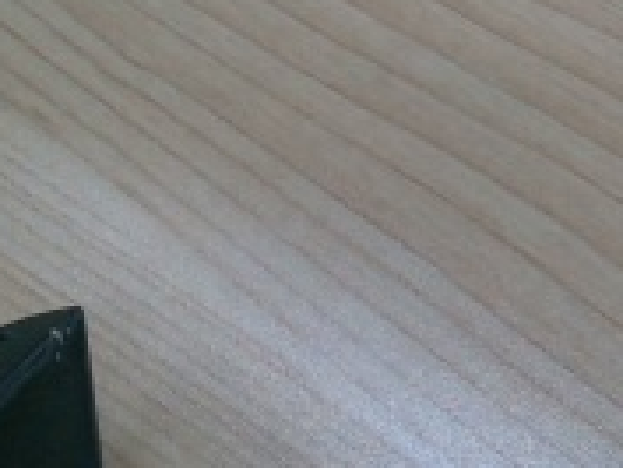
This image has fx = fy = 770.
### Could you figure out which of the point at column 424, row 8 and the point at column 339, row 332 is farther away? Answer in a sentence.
When the point at column 424, row 8 and the point at column 339, row 332 are compared by camera distance, the farther is the point at column 424, row 8.

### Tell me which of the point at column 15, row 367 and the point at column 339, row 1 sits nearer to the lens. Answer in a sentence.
Checking the point at column 15, row 367 against the point at column 339, row 1, the one with less depth is the point at column 15, row 367.

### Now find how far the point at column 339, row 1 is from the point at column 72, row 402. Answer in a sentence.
Measured point to point, the point at column 72, row 402 and the point at column 339, row 1 are 9.3 centimetres apart.

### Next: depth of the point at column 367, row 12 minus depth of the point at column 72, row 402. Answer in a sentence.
The point at column 367, row 12 sits deeper in the scene than the point at column 72, row 402, by 6.3 centimetres.

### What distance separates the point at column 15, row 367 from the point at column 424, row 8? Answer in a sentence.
distance from the point at column 15, row 367 to the point at column 424, row 8 is roughly 10.1 centimetres

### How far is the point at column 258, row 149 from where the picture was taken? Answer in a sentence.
From the lens, the point at column 258, row 149 is about 12.7 centimetres away.

